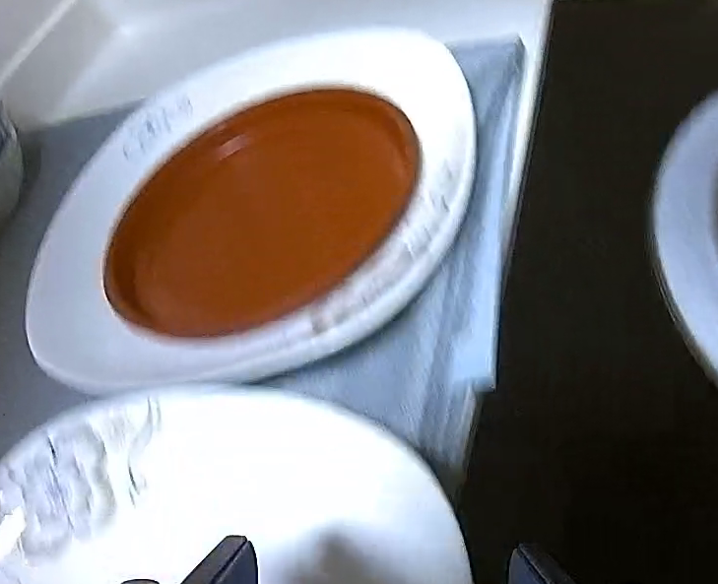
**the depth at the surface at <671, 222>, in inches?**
Around 9.4 inches.

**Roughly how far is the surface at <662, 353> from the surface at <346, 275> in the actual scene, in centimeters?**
Around 11.3 centimeters.

